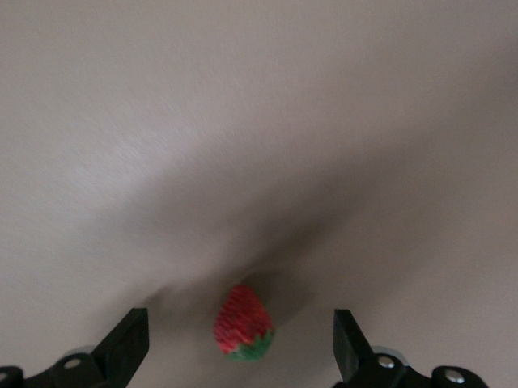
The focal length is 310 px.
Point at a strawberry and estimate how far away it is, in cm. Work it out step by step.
Position in the image: (244, 329)
Edge pixels: (228, 356), (259, 301)
Size in the image = √((259 - 228)² + (356 - 301)²) = 63 px
Physical size ≈ 3.2 cm
Depth = focal length · physical size / size in the image = 310 · 3.2 / 63 = 15.7 cm
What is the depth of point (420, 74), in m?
0.193
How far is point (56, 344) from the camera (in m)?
0.163
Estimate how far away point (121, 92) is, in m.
0.163
